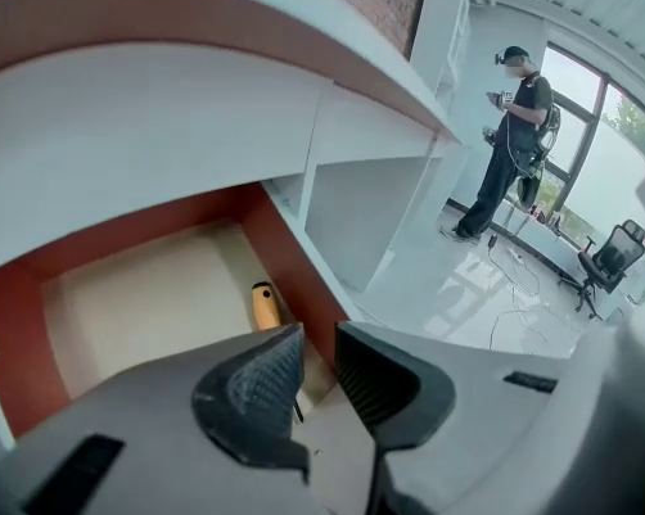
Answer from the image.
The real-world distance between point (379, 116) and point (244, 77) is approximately 201 mm.
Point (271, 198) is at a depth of 192 mm.
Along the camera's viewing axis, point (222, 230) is 251 mm out.
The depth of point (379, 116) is 210 mm.
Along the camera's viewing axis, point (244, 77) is 74 mm out.
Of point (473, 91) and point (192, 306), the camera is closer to point (192, 306).
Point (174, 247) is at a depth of 211 mm.
